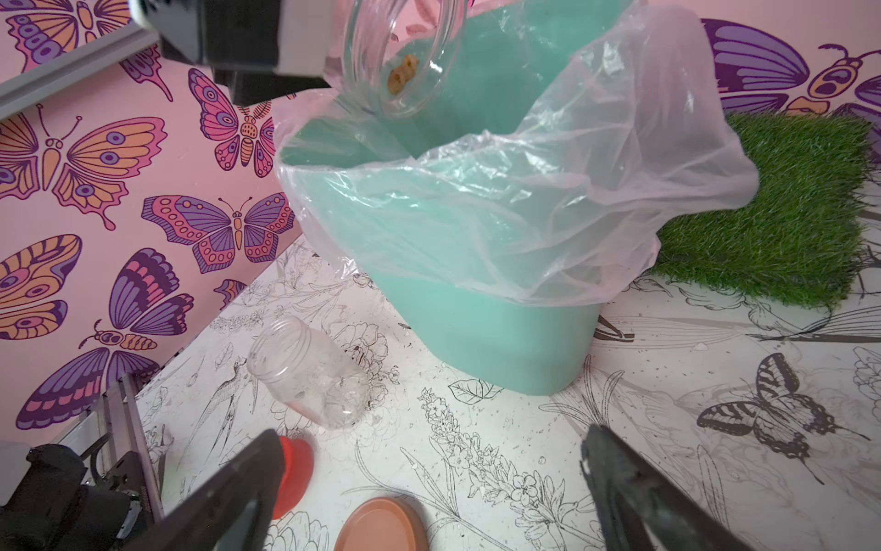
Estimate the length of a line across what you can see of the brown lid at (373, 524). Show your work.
Physical span: about 7.1 cm
Edge pixels: (344, 524), (422, 524)
Span in the image = 422 - 344 = 78 px
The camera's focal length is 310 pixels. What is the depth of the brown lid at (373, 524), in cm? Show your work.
Distance from the camera = focal length * physical span / span in the image = 310 * 7.1 / 78 = 28.2 cm
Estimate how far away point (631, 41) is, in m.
0.12
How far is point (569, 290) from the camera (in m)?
0.17
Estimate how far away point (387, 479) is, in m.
0.31
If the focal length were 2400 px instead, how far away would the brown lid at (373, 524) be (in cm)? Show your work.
Distance from the camera = focal length * physical span / span in the image = 2400 * 7.1 / 78 = 218.5 cm
